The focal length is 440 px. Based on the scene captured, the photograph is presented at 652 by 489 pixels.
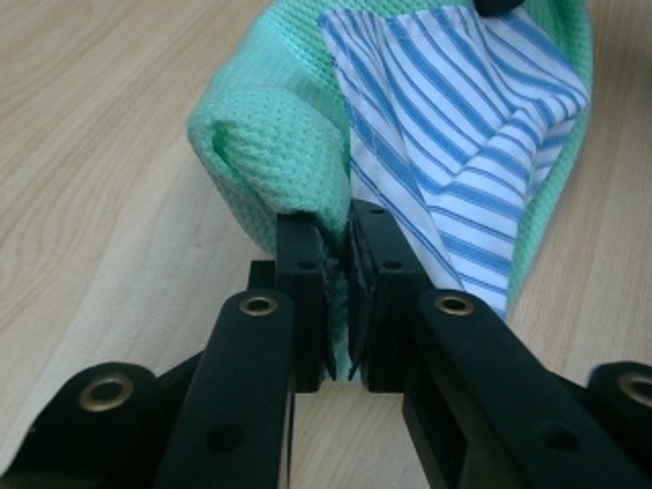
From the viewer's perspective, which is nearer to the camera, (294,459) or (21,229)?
(294,459)

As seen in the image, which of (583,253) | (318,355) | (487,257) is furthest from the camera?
(583,253)

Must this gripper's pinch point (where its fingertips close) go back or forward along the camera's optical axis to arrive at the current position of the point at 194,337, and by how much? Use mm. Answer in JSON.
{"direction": "forward", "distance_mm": 39}

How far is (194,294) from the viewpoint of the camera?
0.522 ft

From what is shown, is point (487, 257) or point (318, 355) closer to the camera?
point (318, 355)

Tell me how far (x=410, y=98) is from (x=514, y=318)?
0.298 feet

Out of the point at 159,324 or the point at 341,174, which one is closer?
the point at 341,174

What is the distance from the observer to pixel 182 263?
0.538 feet

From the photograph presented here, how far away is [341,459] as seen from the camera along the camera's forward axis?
138 mm

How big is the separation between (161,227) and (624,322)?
0.181 meters

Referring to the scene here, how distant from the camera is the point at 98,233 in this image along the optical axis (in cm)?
16.7

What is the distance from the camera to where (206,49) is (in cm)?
22.2

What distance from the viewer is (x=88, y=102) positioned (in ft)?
0.650

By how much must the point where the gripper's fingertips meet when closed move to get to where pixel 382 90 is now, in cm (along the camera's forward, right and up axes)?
(1.2, 1.2, 4.5)

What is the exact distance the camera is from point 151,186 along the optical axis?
0.179m

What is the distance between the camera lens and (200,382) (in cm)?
5.7

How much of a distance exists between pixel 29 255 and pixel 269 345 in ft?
0.462

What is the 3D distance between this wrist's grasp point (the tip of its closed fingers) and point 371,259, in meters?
0.028

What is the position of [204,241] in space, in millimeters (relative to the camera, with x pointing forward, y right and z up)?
(170, -47, 1)

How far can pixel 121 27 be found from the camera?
0.224 metres

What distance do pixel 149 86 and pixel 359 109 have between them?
0.135 m

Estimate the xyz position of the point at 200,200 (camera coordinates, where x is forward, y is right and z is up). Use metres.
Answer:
(0.178, -0.051, 0.018)

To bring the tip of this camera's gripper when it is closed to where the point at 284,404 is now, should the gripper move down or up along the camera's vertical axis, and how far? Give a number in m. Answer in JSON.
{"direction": "down", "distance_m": 0.018}

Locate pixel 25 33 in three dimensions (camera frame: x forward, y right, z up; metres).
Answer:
(0.216, -0.154, 0.108)

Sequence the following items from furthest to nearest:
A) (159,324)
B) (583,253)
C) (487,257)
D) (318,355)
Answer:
(583,253), (159,324), (487,257), (318,355)

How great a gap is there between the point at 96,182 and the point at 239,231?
0.211ft

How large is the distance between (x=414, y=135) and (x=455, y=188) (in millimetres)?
19
